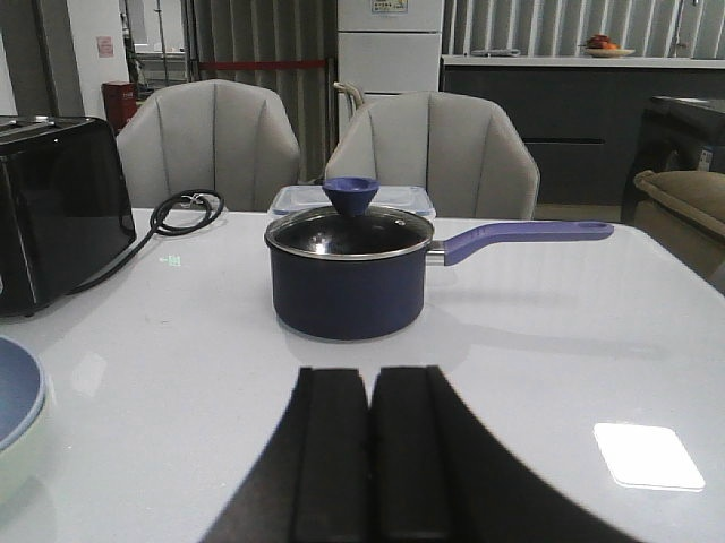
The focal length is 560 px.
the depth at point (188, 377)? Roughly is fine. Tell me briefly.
Roughly 48 cm.

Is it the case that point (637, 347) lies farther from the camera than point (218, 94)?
no

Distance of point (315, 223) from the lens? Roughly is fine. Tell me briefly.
Looks like 59 cm.

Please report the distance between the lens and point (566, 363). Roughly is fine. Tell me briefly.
51 cm, roughly.

